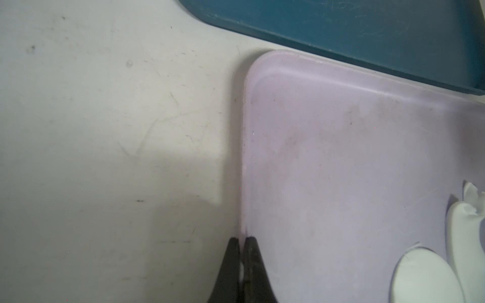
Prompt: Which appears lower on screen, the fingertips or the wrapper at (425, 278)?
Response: The wrapper at (425, 278).

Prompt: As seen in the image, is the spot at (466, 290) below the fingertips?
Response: Yes.

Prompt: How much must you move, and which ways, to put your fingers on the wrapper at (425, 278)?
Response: Right by 137 mm, then down by 49 mm, then forward by 9 mm.

